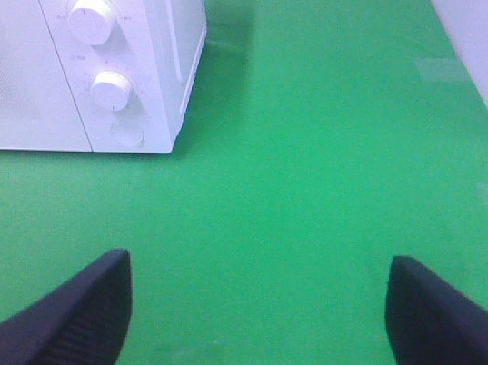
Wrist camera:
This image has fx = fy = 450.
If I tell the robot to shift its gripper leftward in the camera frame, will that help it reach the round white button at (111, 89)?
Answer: yes
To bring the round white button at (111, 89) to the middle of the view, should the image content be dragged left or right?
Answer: right
